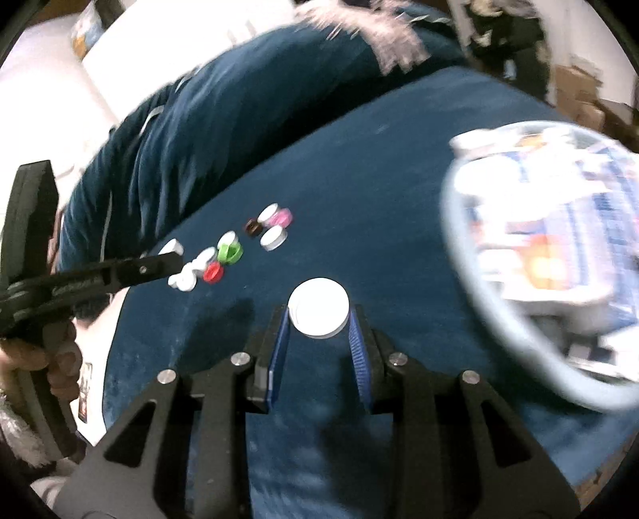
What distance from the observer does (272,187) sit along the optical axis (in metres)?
0.41

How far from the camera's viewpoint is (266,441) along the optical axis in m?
0.15

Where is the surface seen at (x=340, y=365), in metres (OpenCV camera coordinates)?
(0.019, 0.084, 0.173)

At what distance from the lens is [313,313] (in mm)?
114

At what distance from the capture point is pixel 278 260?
0.924ft

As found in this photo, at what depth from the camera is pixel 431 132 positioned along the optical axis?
321 millimetres

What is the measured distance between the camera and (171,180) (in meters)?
0.46

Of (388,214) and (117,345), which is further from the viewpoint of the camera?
(117,345)

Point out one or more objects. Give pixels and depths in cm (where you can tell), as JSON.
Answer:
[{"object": "red cap", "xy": [213, 274], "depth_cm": 31.1}, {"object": "pale blue oval basket", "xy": [471, 256], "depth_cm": 10.6}, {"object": "pink cap", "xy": [282, 218], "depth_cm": 31.9}, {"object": "green cap", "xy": [230, 250], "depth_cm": 32.2}, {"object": "brown cap", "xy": [253, 228], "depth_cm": 33.9}, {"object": "white cap", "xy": [171, 246]}]

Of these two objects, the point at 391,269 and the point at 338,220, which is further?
the point at 338,220

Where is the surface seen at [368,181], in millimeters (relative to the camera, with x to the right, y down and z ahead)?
(69, -95, 304)

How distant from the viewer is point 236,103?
41.8 centimetres

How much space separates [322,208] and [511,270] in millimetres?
247

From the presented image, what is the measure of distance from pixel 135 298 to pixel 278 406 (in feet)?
1.40

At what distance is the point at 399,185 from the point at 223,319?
26.0 cm

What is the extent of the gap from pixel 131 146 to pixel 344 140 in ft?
1.64

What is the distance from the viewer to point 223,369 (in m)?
0.07
